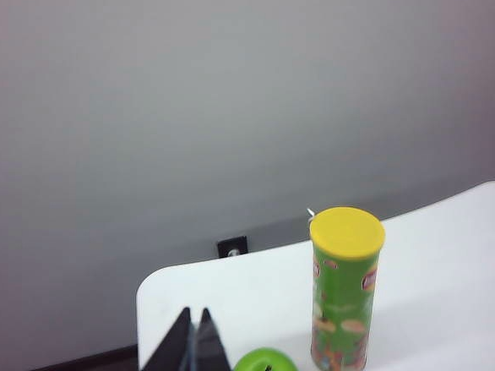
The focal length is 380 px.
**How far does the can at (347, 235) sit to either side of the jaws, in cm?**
Maybe 11.8 centimetres right.

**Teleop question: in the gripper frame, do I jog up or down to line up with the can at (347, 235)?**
Move down.

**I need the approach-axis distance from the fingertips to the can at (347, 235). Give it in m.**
0.229 metres more.

